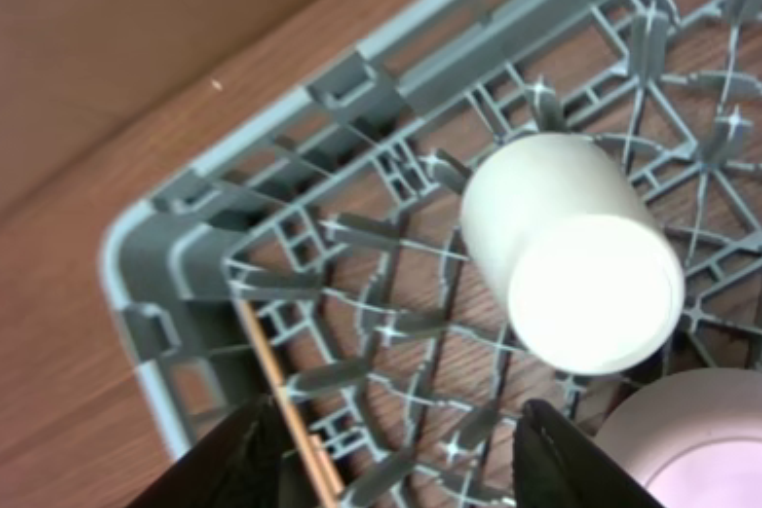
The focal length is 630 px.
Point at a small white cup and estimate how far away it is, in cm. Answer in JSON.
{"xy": [570, 252], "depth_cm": 19.5}
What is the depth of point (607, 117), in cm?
32.5
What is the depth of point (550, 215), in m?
0.20
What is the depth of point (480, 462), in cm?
32.1
